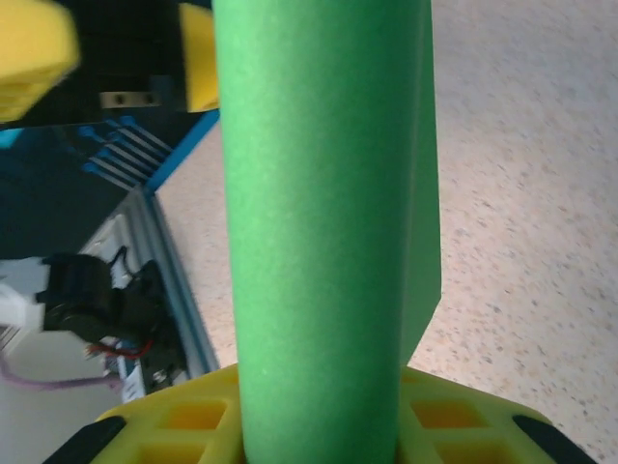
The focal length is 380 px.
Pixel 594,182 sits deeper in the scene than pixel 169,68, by six centimetres.
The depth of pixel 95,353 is forty-six centimetres.
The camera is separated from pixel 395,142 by five centimetres.
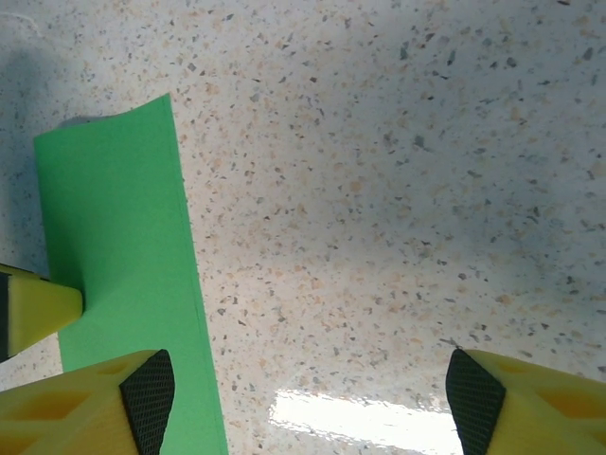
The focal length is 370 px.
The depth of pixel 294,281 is fifteen centimetres.
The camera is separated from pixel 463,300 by twelve centimetres.
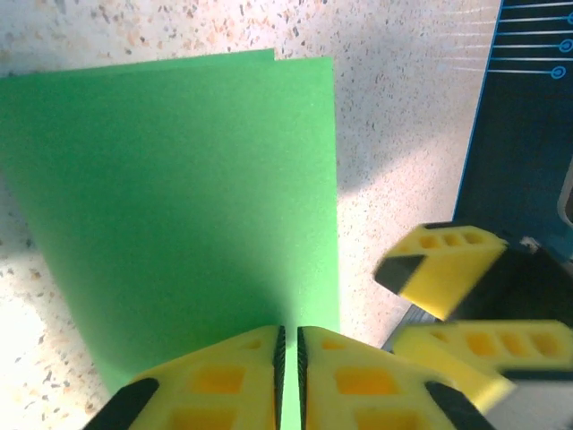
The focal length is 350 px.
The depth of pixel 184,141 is nine centimetres.
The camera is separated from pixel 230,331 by eleven centimetres.
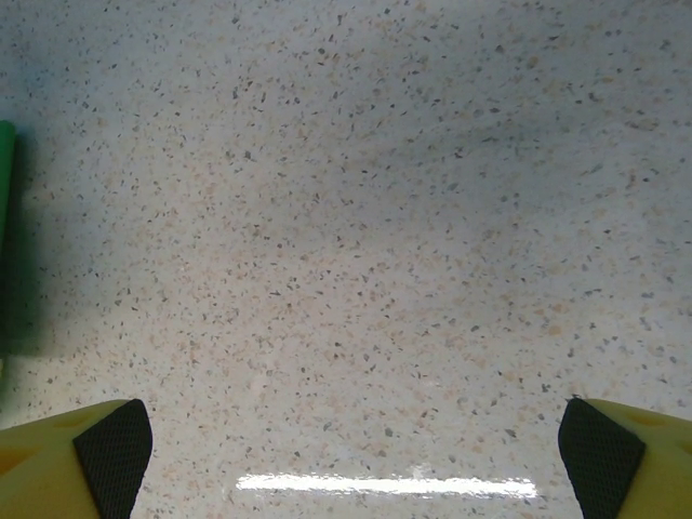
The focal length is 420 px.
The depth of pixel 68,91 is twenty-four centimetres.
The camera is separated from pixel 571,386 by sixteen centimetres.
